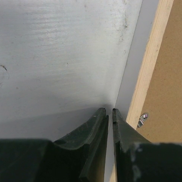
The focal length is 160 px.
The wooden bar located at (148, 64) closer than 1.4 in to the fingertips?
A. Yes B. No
B. No
